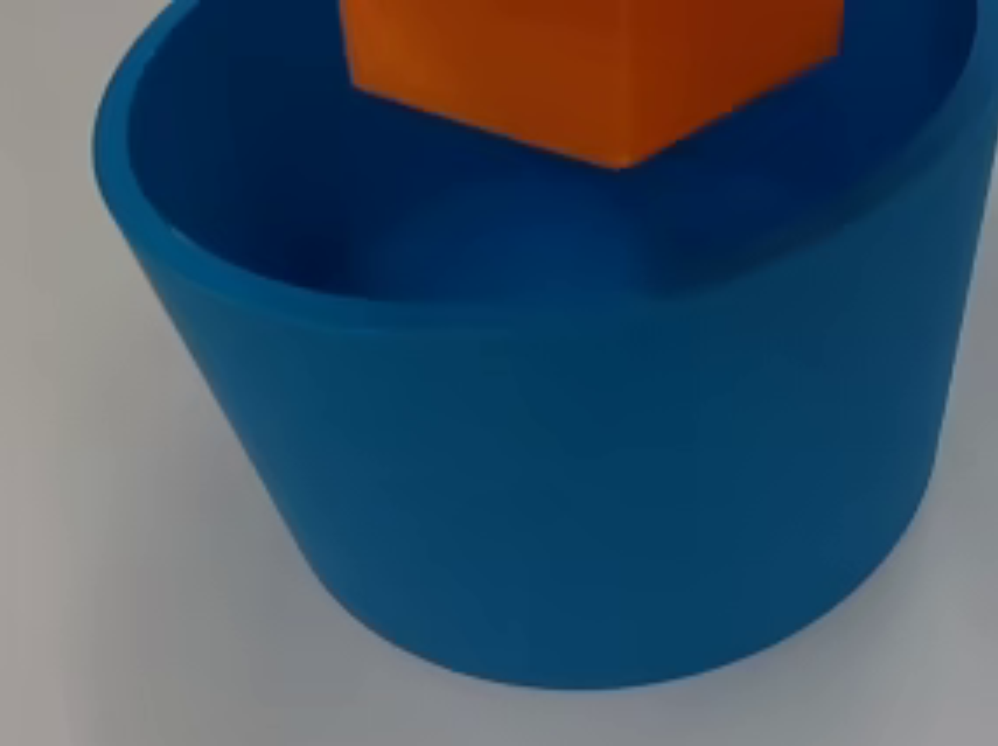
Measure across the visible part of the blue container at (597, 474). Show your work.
True span ≈ 14.3 cm
Opposite edges: (187, 344), (957, 344)
Apparent span = 957 - 187 = 770 px
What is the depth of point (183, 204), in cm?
22.0
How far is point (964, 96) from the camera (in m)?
0.164
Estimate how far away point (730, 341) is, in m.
0.154
